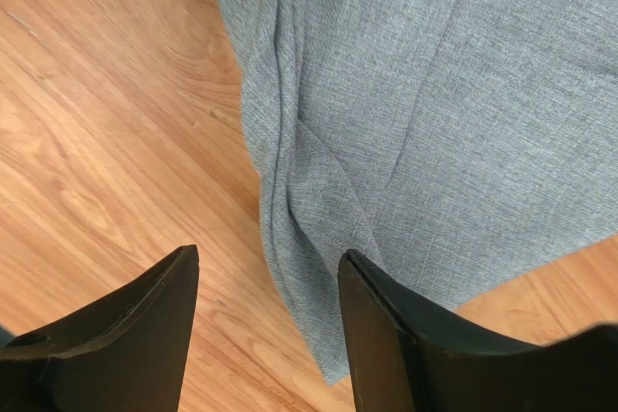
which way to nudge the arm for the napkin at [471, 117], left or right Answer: right
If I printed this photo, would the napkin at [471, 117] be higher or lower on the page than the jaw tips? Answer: higher
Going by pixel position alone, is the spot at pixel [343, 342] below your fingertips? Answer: yes
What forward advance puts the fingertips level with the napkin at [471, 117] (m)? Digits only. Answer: 0.075
